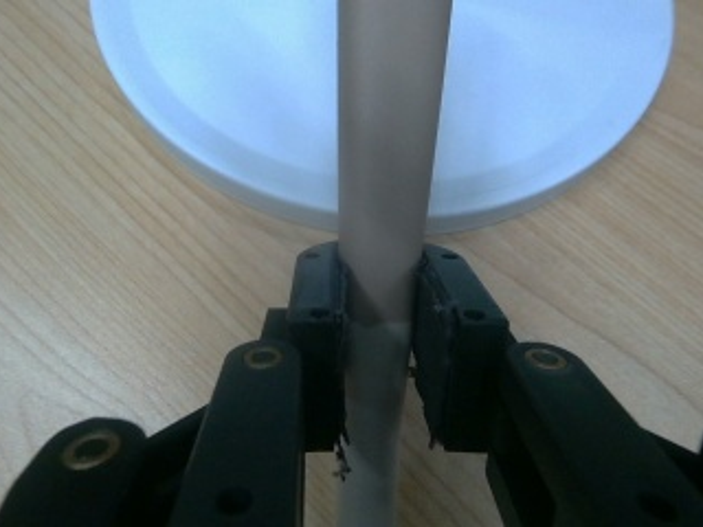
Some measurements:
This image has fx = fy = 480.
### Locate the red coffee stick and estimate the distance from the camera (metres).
Not in this picture.

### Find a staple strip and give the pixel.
No staple strip visible.

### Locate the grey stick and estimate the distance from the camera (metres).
[389, 163], 0.077m

